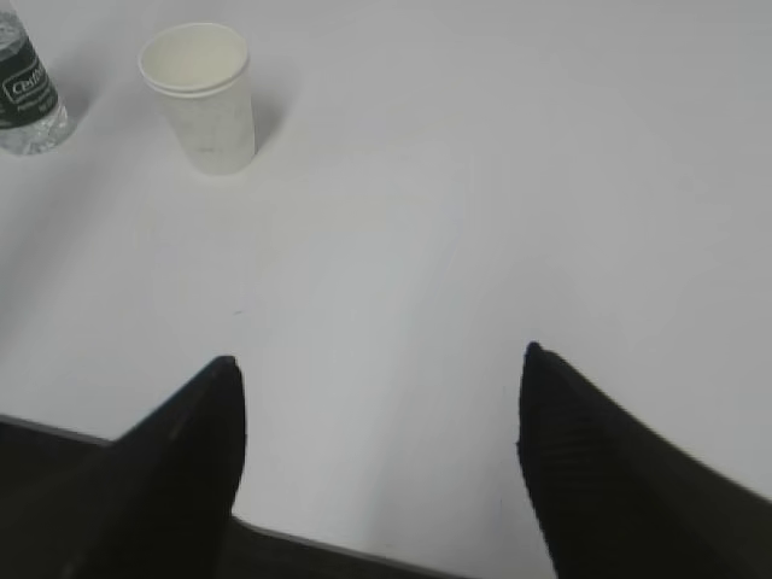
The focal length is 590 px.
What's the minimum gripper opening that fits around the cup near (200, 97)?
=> approx. 2.4 inches
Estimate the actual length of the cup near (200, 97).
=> approx. 4.1 inches
